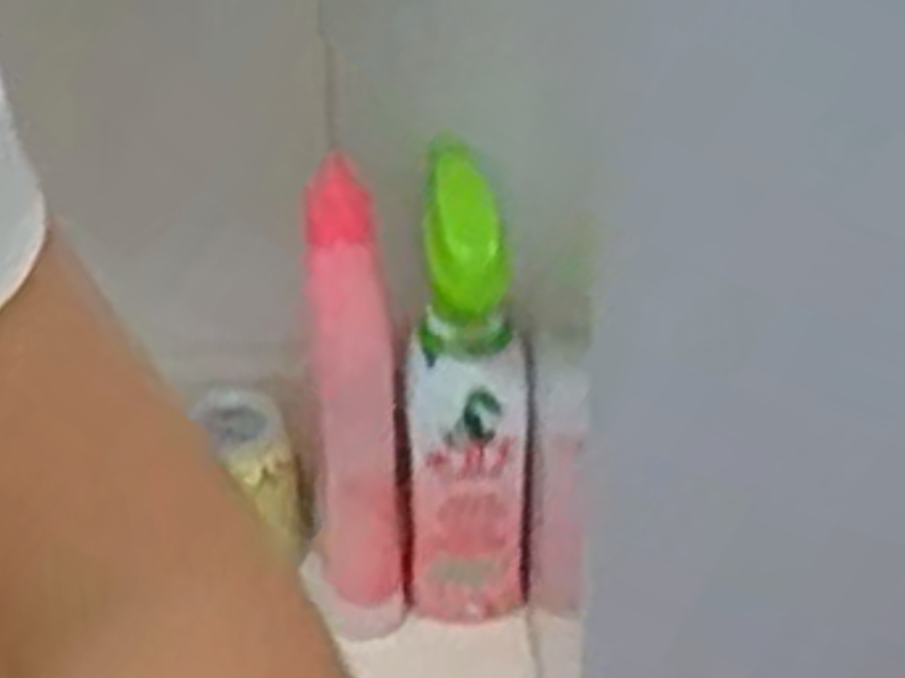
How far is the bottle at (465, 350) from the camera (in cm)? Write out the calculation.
Opposite edges: (456, 138), (453, 623)
True span ≈ 23.5 cm
Apparent span = √((456 - 453)² + (623 - 138)²) = 485 px
Focal length ≈ 1730 px
Distance from the camera = focal length · true span / apparent span = 1730 · 23.5 / 485 = 83.8 cm
